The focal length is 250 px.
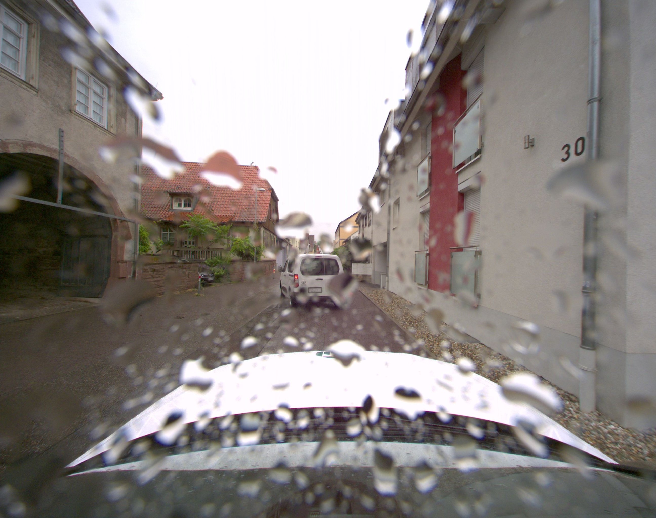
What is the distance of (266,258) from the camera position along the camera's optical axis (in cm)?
2117

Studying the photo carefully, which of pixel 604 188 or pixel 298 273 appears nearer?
pixel 604 188

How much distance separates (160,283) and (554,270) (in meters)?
11.3

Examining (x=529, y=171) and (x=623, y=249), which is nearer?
(x=623, y=249)

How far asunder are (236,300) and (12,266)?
6815mm

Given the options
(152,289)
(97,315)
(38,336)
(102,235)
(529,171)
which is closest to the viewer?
(529,171)

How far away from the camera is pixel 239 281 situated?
50.5ft

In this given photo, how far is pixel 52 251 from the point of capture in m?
7.82

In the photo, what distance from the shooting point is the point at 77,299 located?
746 centimetres

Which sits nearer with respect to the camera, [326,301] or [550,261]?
[550,261]

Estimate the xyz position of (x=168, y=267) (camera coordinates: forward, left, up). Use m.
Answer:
(9.79, 6.55, -0.38)

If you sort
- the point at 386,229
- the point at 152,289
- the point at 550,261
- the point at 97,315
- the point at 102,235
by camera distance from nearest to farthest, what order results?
the point at 550,261
the point at 97,315
the point at 102,235
the point at 152,289
the point at 386,229

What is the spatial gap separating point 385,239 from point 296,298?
7.84 metres

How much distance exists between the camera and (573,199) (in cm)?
286

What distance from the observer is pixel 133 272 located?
820 cm

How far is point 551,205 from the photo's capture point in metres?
3.16

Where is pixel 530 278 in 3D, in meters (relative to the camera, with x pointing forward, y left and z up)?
(3.48, -2.81, -0.29)

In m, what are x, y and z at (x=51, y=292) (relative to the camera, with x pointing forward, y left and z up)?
(7.80, 8.93, -1.11)

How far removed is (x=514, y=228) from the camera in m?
3.82

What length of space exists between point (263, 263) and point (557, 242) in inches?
735

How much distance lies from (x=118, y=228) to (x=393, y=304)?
923 cm

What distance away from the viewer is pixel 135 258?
824 centimetres

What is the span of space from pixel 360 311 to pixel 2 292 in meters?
10.9
